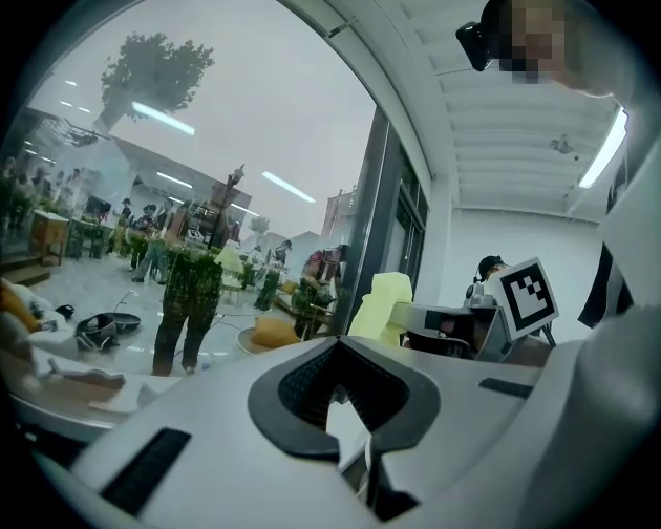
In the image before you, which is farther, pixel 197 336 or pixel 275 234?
pixel 275 234

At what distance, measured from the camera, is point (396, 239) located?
117.4cm

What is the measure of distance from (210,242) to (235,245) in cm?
10.1

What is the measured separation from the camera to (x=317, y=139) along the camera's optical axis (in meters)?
0.77

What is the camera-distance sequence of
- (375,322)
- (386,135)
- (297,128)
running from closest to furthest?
(375,322)
(297,128)
(386,135)

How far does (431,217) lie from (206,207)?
192.3 centimetres

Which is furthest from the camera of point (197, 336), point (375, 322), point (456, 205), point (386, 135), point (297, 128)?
point (456, 205)

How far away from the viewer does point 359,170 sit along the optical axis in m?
1.01

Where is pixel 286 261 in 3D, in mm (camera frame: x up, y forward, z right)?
(13, 765, -214)

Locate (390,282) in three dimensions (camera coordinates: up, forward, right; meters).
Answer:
(-0.021, 0.172, 0.069)

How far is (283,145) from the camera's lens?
2.176ft

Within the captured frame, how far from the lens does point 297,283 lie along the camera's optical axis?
0.79 metres

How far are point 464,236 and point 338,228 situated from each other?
93.35 inches

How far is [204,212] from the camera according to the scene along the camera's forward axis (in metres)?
0.50

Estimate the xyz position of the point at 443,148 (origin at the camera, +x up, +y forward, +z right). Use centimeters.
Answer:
(117.5, 116.6, 113.9)

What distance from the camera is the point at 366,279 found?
85.9cm

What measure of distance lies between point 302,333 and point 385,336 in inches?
28.50

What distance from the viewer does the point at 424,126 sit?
99.0 cm

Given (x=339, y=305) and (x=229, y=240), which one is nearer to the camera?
(x=229, y=240)

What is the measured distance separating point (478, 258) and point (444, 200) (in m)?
1.24

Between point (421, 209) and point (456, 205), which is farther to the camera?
point (456, 205)

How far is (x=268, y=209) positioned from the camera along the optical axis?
0.69 metres

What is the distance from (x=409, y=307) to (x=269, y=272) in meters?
0.65
